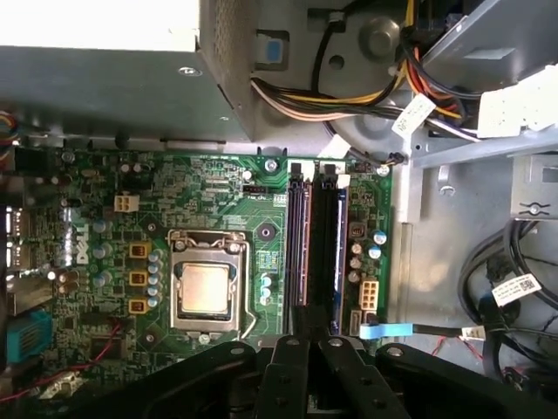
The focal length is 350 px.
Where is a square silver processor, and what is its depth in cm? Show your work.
Location: (204, 290)
Edge pixels: (204, 264), (204, 313)
Size in pixels = 313 − 264 = 49 px
Real size ≈ 3.3 cm
Distance from the camera = focal length × real size / size in pixels = 350 × 3.3 / 49 = 23.6 cm
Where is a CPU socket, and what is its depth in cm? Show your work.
Location: (210, 261)
Edge pixels: (210, 231), (213, 333)
Size in pixels = √((213 − 210)² + (333 − 231)²) = 102 px
Real size ≈ 6.7 cm
Distance from the camera = focal length × real size / size in pixels = 350 × 6.7 / 102 = 23.0 cm
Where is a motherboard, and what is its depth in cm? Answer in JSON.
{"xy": [152, 257], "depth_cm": 21.9}
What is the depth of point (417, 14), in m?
0.18
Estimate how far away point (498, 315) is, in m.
0.21
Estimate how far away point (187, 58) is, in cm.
8.4
